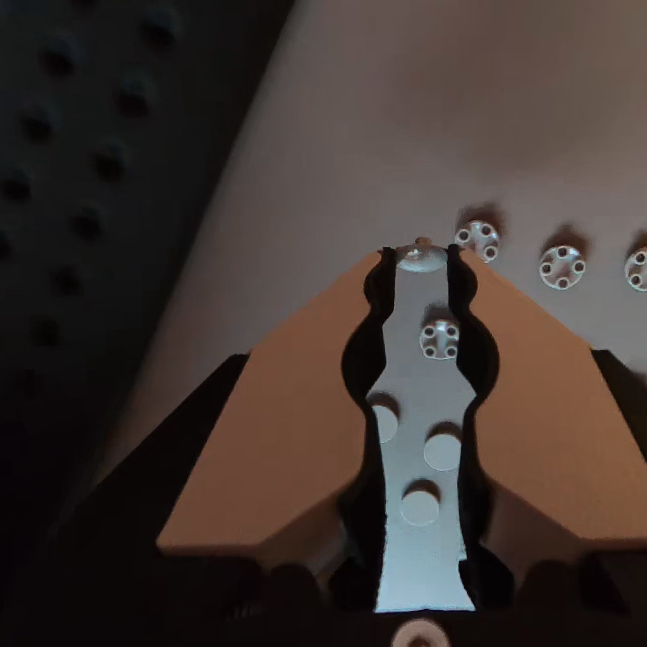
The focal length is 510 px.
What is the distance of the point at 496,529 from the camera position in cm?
6.9

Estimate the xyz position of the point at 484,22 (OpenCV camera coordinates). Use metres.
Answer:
(0.053, -0.097, 0.152)

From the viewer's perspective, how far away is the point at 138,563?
0.07m

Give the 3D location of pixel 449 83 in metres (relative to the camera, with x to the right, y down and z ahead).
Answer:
(0.043, -0.080, 0.160)

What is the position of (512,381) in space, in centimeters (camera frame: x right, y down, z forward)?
(3.4, 1.0, 8.4)

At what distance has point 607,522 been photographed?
61 mm

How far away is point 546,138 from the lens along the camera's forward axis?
15.7 cm

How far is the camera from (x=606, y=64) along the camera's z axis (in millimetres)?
146

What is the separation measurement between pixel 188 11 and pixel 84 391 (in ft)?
0.44

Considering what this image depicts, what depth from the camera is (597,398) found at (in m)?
0.08

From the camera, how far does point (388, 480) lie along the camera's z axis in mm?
209

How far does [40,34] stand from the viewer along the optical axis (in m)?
0.17

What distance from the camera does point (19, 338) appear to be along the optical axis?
20.2 cm

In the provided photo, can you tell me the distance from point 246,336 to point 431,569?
0.408 feet

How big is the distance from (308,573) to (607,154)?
0.520 ft
